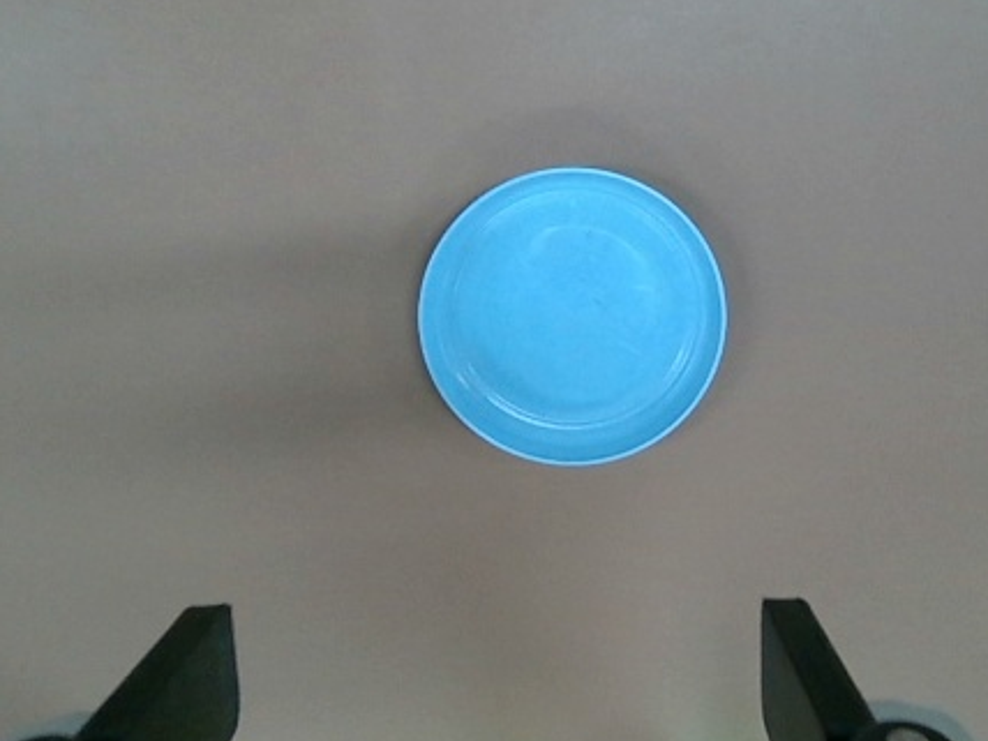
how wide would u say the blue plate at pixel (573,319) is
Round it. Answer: About 20 cm across.
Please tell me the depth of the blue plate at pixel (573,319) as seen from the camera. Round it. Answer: 59 cm from the camera.
